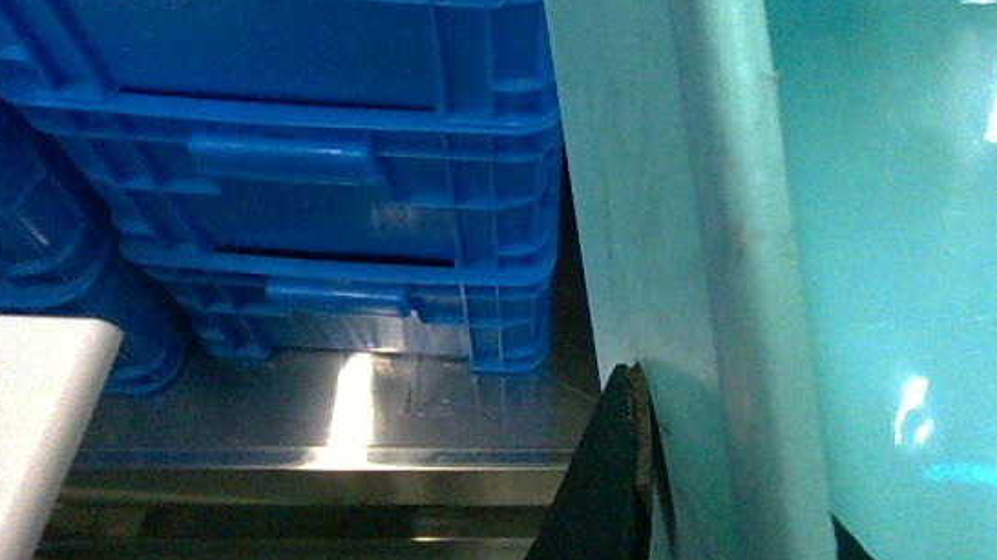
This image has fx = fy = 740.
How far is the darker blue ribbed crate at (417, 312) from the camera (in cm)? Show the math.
Physical span: about 29.3 cm
Edge pixels: (181, 302), (551, 319)
Span in pixels = sqrt((551 - 181)^2 + (319 - 302)^2) = 370 px
Distance = focal length * physical span / span in pixels = 740 * 29.3 / 370 = 58.6 cm
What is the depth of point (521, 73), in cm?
38.4
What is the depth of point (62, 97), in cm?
39.0
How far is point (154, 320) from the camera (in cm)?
59.6
